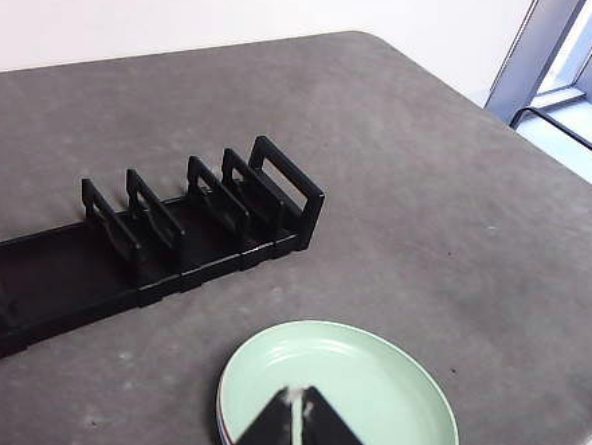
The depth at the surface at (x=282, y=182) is 0.772 m.
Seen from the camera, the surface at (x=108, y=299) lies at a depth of 0.550 m.
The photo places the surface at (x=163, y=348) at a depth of 0.548 m.
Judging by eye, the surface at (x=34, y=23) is 0.825 m from the camera.
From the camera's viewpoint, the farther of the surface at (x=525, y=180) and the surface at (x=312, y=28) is the surface at (x=312, y=28).
